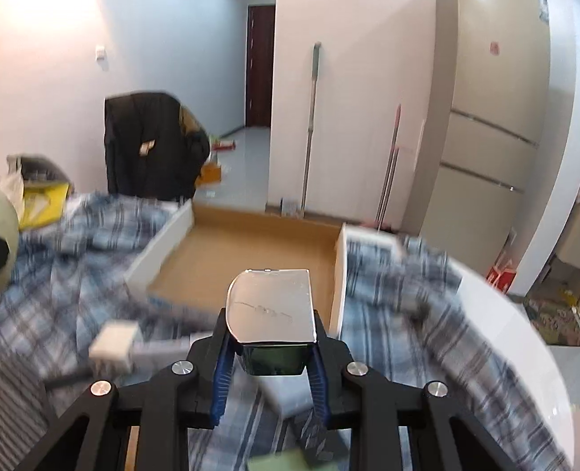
Input: Give me the range from the camera to pixel (102, 339). Report lengths in millimetres.
Output: 216 millimeters
Input: How do the open carton at (249, 256) and the mirrored box at (270, 314) compare, which is closer to the camera?
Output: The mirrored box
Input: Quick one: pixel (414, 236) nearer the lens than the plaid cloth at (400, 305)?
Output: No
Input: Could you check which is nearer to the camera, pixel (206, 157) or pixel (311, 366)?
Output: Pixel (311, 366)
Input: Which one is closer up, pixel (463, 384) or pixel (426, 146)?
Output: Pixel (463, 384)
Input: pixel (292, 347) further than 160 millimeters from cam
Output: No
Input: I want to know how far the open carton at (249, 256) is from pixel (311, 366). Report lengths in millimetres.
Output: 298 millimeters
